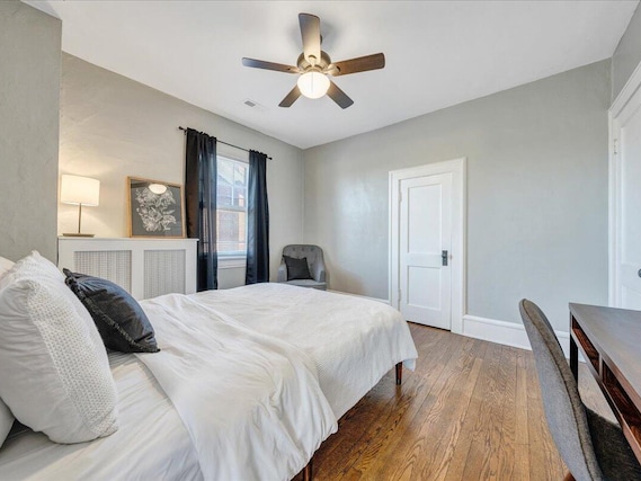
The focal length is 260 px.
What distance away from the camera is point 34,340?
0.65 meters

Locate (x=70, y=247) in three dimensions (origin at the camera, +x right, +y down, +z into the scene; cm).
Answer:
(-202, 5, 207)

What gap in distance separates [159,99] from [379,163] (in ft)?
9.33

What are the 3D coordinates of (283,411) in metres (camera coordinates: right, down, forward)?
(-0.14, 0.66, 1.00)

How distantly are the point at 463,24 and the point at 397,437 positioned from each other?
9.33ft

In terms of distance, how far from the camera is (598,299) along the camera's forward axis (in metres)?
2.39

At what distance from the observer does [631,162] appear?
6.44 ft

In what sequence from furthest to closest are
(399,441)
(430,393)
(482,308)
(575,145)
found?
(482,308), (575,145), (430,393), (399,441)

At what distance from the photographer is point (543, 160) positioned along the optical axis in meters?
2.67

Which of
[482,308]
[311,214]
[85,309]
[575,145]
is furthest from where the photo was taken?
[311,214]

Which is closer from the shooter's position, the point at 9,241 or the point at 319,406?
the point at 319,406

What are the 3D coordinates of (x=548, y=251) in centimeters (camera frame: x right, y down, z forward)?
(225, 11, 265)

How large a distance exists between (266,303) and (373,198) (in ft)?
8.04

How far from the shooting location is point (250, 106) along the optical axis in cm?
316

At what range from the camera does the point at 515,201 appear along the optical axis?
2824 mm

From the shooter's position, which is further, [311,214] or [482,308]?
[311,214]

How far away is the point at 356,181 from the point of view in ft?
13.4

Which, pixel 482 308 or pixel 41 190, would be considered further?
pixel 482 308

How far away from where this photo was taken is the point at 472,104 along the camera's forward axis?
3.05m

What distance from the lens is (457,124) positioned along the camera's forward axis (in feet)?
10.3

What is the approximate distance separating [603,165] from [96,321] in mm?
3817

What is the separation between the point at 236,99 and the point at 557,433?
3.55m

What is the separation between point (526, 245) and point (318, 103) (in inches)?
108
